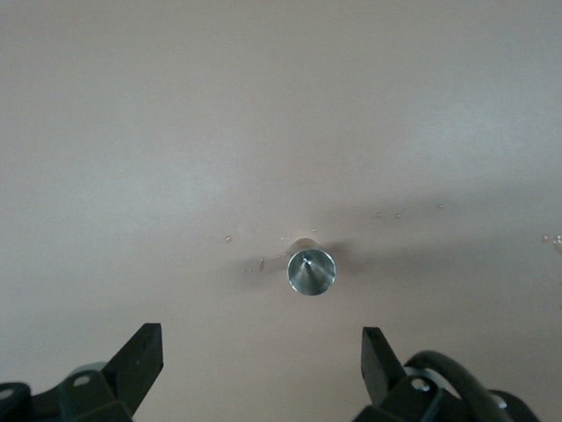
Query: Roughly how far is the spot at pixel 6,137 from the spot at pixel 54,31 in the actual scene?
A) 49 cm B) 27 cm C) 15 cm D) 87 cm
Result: C)
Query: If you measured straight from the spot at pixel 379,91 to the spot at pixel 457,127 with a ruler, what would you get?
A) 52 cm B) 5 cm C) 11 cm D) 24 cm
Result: C)
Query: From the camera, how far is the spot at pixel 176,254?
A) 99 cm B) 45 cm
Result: B)
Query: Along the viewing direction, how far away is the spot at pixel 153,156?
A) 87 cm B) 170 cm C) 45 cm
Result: C)
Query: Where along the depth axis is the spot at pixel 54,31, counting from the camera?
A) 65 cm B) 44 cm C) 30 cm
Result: B)
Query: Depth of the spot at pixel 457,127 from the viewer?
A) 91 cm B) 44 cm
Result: B)
